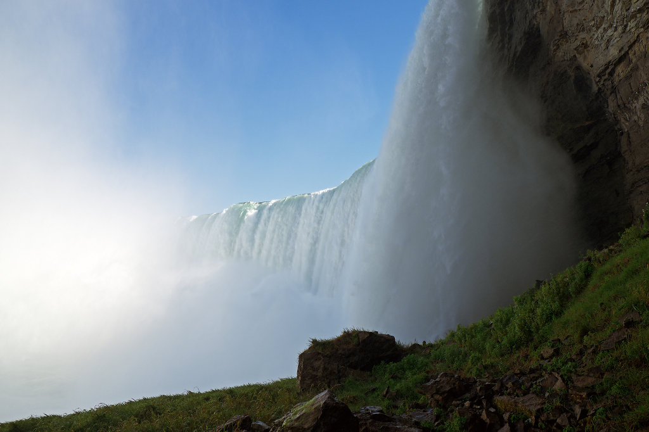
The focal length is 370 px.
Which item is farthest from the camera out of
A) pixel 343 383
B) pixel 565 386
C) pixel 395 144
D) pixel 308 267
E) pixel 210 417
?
pixel 308 267

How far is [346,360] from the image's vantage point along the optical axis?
10.5 metres

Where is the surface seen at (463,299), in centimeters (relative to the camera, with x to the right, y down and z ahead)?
(581, 348, 1560)

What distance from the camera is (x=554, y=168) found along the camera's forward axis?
14977 mm

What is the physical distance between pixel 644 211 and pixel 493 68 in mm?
10273

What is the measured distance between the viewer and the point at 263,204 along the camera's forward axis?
42.3m

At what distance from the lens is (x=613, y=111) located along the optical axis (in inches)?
461

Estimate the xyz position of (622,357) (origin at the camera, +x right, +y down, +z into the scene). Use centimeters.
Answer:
(385, 183, 483)

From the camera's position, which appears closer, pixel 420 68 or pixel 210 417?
pixel 210 417

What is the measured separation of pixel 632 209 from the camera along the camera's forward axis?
38.5ft

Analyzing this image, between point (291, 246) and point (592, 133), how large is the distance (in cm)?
2568

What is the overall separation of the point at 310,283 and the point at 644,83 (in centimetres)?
2495

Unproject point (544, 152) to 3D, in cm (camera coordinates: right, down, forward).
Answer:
(895, -260, 1523)

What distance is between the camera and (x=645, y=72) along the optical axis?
968 cm

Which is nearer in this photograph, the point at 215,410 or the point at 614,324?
the point at 614,324

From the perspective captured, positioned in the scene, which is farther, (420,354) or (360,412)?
(420,354)

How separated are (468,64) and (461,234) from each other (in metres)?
8.03

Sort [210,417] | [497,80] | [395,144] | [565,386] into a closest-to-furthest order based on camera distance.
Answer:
[565,386], [210,417], [497,80], [395,144]

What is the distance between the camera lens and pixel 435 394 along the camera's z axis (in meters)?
6.27

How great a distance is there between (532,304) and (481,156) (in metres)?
9.54

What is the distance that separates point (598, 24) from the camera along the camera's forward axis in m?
11.3

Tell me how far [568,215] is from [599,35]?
6.49 metres

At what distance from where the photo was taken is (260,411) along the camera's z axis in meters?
7.78
